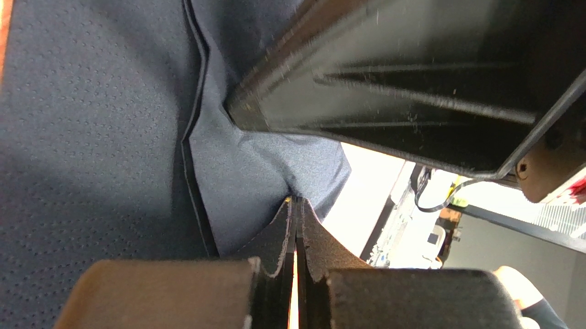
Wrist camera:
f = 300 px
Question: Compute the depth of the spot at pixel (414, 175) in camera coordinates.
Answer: The spot at pixel (414, 175) sits about 15.4 inches away.

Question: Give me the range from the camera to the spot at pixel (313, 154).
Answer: Roughly 6.0 inches.

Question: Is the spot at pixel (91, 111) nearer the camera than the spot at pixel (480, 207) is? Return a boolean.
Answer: True

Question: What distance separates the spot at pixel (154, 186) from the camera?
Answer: 3.4 inches from the camera.

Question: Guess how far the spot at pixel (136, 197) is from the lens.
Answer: About 3.3 inches.

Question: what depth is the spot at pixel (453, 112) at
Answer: Roughly 3.2 inches.

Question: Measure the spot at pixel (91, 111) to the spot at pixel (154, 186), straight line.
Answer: It comes to 1.1 inches.

